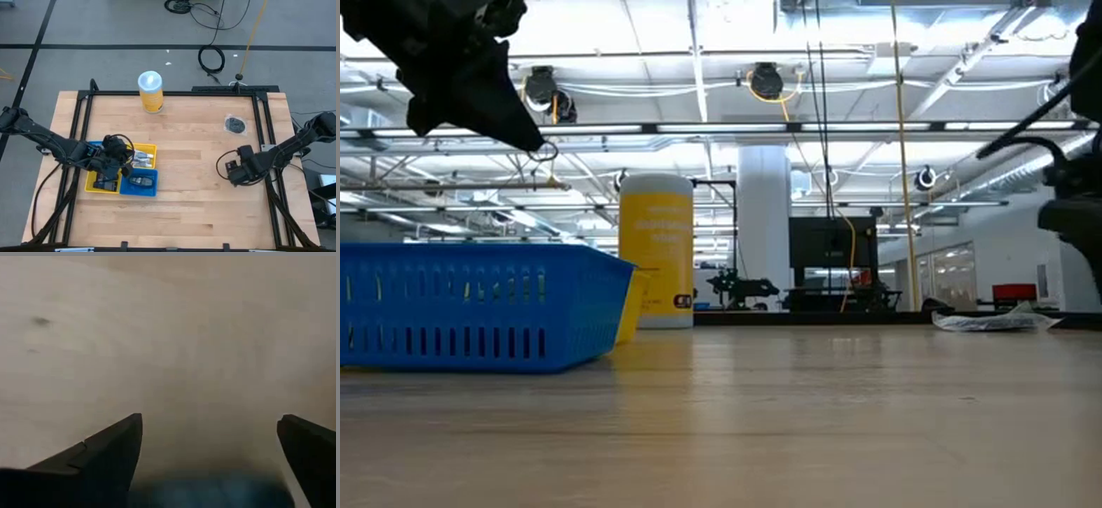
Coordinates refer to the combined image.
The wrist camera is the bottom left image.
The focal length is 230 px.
Prompt: Camera distance of the round blue-grey toiletry at 207,491 in mm? Format: JSON
Response: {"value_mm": 128}

Prompt: What is the true 3D distance from the round blue-grey toiletry at 207,491 to the spot at pixel 119,400 in mm? Format: JSON
Response: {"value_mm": 72}

Prompt: Please tell me the depth of the spot at pixel 207,352 as seen from the camera. Report lengths in mm. Format: JSON
Response: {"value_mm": 132}

Prompt: distance from camera to the spot at pixel 168,487 in mm? Format: JSON
Response: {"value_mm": 128}

